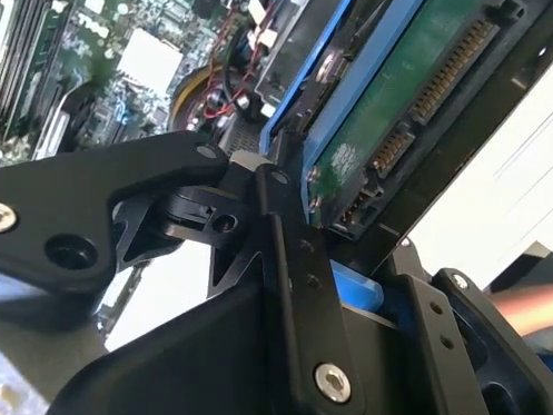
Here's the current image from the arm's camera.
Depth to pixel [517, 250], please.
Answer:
54.1 centimeters, roughly.
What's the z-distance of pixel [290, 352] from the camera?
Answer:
Around 6.9 centimeters.
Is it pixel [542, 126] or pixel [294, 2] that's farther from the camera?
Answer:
Farther: pixel [542, 126]
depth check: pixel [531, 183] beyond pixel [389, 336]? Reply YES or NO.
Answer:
YES
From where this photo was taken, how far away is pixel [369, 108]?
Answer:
It's about 11.4 centimeters away.
